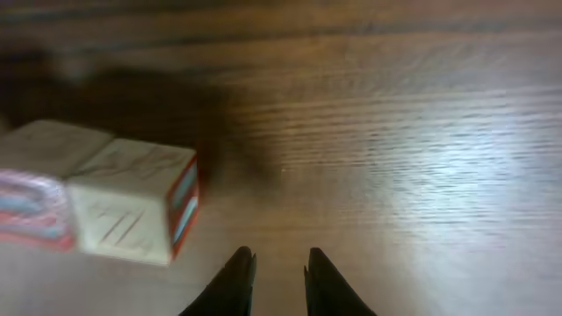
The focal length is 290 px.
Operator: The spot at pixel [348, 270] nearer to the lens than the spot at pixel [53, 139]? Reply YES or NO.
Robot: NO
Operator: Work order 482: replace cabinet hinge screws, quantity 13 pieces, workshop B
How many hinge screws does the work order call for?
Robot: 13 pieces
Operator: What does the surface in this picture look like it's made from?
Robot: It looks like it is made of wood.
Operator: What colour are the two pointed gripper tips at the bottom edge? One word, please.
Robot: Black
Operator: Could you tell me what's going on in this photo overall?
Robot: Two pale, box-shaped objects with coloured markings sit side by side at the left on a brown tabletop with a visible grain. The tips of a gripper poke in from the bottom, and light reflects off the right side of the table. The picture is rather blurry.
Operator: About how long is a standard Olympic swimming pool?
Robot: 50 metres
